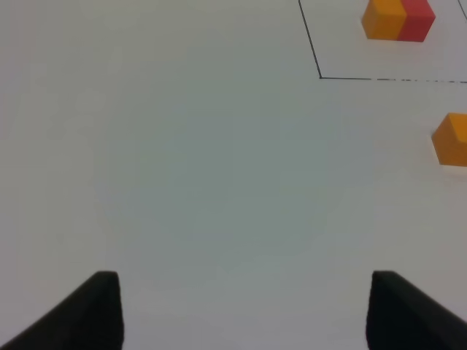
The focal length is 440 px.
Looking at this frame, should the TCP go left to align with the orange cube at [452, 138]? No.
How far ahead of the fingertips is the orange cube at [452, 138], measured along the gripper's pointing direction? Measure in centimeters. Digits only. 32.9
